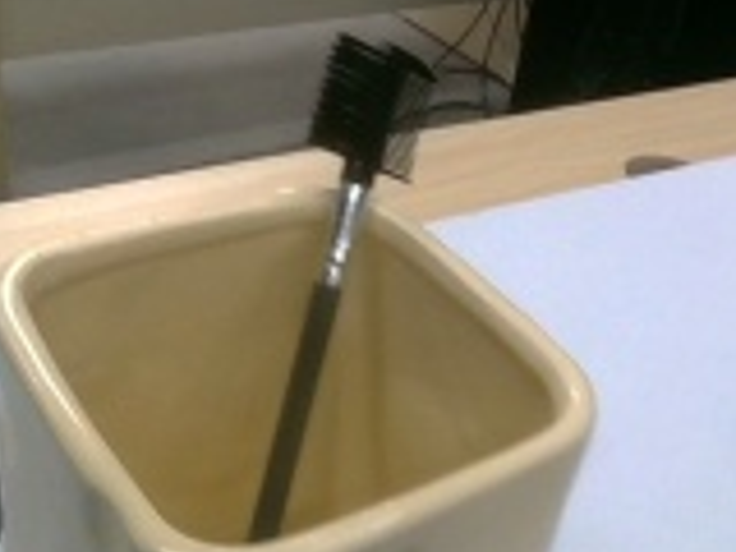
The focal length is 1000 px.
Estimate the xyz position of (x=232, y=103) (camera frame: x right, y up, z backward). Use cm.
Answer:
(-24.6, 31.2, -181.6)

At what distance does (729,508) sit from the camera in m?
0.297

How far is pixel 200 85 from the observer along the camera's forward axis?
5.757 ft

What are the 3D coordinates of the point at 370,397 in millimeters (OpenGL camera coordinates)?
(0, -26, -214)

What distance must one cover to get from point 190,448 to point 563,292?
203 mm

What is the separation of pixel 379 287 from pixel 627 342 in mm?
183

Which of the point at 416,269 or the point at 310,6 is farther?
the point at 310,6

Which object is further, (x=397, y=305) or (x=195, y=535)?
(x=195, y=535)

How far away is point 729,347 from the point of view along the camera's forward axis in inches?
14.45

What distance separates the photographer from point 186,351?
199 mm

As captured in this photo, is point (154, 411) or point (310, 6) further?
point (310, 6)

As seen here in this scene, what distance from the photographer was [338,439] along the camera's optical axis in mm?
224

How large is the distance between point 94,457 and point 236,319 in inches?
2.79

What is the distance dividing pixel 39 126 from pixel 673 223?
4.520 ft

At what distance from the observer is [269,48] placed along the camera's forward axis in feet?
5.814

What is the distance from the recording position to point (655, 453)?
0.313 metres

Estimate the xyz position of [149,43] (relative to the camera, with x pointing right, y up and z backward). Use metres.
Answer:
(-0.351, 0.373, -1.607)

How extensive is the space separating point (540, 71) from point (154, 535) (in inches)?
57.18

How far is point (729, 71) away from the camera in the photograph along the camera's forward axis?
4.832 feet

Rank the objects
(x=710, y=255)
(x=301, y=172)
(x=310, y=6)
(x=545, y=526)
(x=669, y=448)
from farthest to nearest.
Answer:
(x=310, y=6)
(x=301, y=172)
(x=710, y=255)
(x=669, y=448)
(x=545, y=526)

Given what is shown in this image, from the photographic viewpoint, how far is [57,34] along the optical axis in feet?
4.811

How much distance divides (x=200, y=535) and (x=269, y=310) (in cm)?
5.8

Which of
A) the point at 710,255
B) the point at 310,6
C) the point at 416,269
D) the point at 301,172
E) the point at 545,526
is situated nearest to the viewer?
the point at 545,526
